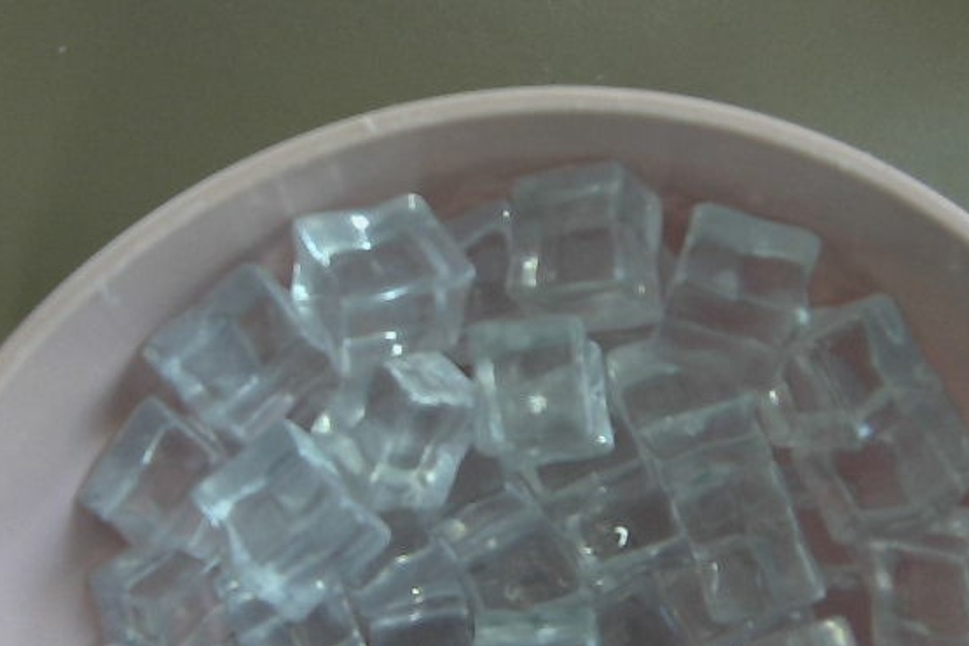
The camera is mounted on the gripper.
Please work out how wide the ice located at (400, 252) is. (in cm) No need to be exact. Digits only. 3
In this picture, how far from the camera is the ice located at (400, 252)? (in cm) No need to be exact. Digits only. 14
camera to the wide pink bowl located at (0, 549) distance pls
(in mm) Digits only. 127
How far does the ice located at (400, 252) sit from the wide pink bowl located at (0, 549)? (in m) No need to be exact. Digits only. 0.08
